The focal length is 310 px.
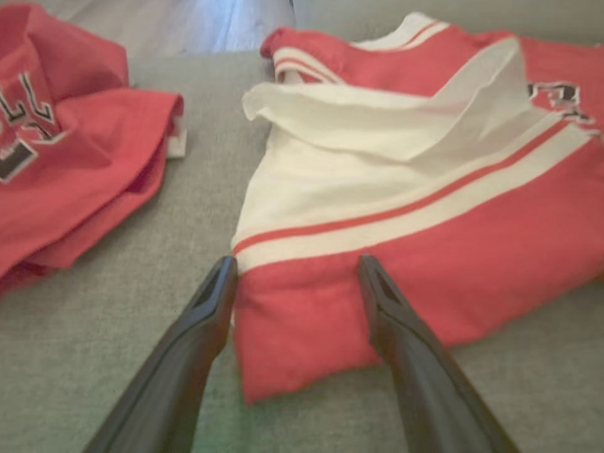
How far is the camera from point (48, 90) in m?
0.134

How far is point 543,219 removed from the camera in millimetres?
111

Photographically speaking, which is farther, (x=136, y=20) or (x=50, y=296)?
(x=136, y=20)

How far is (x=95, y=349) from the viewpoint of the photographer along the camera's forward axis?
9.5 cm

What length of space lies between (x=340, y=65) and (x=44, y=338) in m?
0.187

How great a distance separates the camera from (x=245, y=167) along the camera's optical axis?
0.148m

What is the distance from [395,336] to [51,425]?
10.1 cm

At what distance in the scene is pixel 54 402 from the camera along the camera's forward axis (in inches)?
3.35

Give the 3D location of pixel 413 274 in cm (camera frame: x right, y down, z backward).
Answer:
(3.7, 1.6, -10.2)

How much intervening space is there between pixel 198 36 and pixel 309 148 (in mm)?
1314

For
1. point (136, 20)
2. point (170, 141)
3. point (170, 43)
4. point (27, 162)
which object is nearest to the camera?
point (27, 162)

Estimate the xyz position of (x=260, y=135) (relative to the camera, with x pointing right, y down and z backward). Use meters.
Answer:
(-0.022, -0.048, -0.165)

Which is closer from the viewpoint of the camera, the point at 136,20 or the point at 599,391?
the point at 599,391

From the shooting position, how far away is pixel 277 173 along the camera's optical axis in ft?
0.441

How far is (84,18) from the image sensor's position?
4.262 ft

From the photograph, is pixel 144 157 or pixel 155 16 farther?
pixel 155 16

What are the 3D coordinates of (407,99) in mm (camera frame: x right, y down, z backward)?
(47, -57, -141)

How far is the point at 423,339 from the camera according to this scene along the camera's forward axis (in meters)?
0.072

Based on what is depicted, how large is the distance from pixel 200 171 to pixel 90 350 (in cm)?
8.6

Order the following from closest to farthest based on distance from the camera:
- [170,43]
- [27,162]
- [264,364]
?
[264,364] → [27,162] → [170,43]

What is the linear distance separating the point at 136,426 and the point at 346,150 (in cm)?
12.0

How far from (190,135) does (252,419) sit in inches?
5.48

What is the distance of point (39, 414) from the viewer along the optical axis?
83mm
